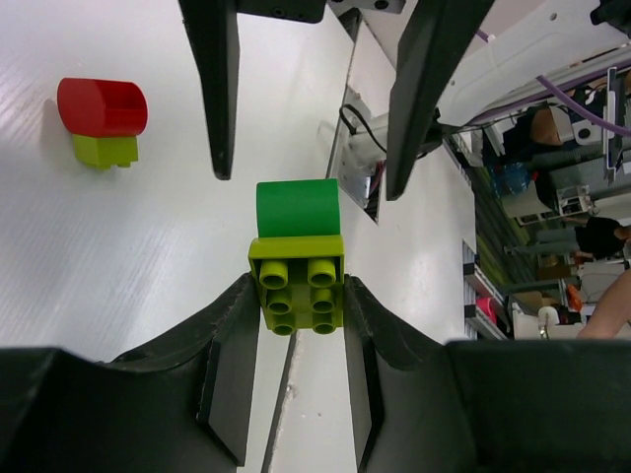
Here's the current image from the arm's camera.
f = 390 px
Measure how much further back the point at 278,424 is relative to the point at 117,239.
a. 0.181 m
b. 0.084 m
b.
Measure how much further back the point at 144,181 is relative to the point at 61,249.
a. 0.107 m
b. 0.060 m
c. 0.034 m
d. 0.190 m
b.
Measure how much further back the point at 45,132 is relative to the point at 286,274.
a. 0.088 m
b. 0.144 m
b.
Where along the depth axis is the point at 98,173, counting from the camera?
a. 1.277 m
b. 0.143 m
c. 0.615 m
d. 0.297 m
d.
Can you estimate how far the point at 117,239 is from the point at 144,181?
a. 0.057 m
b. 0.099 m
a.
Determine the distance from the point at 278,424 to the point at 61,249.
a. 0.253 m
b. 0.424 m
a.
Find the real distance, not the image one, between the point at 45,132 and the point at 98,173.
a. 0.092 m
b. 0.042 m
b.
